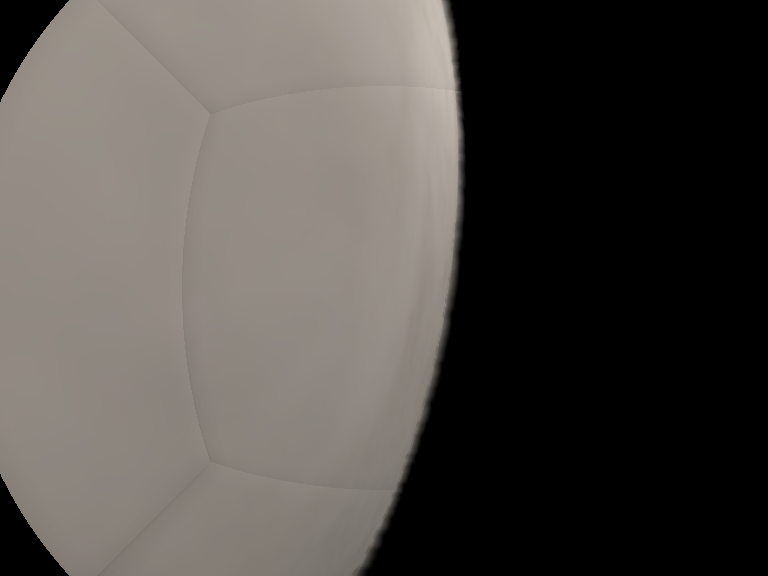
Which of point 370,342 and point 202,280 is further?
point 370,342

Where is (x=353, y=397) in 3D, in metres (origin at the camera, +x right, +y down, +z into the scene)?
(-0.032, 0.116, 0.254)

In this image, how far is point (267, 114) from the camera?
0.330ft

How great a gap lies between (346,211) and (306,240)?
0.053m

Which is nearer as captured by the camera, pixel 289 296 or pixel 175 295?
pixel 175 295

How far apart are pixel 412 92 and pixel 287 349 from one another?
35.9 cm

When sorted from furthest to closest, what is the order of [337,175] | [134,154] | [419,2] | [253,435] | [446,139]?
[446,139]
[419,2]
[337,175]
[253,435]
[134,154]

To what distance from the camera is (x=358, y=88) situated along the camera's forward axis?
0.169m

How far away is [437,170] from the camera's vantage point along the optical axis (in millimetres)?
493

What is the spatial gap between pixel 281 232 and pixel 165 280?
0.070 m

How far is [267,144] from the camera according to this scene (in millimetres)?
107

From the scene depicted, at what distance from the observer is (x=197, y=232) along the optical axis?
83 millimetres

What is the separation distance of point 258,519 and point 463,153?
0.228 m

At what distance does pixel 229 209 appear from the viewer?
9.6 centimetres

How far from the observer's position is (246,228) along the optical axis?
4.25 inches

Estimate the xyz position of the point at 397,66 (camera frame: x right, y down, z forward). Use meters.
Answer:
(0.016, -0.267, 0.229)

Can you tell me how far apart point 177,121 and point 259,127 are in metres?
0.045

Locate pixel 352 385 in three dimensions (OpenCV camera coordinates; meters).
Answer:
(-0.032, 0.099, 0.248)

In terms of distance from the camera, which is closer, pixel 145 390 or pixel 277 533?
pixel 145 390

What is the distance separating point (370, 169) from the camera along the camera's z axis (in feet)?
0.713

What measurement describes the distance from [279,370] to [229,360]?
0.041 meters

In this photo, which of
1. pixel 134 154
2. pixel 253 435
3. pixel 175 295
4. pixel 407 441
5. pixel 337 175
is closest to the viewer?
pixel 134 154

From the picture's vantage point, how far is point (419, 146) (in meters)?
0.351
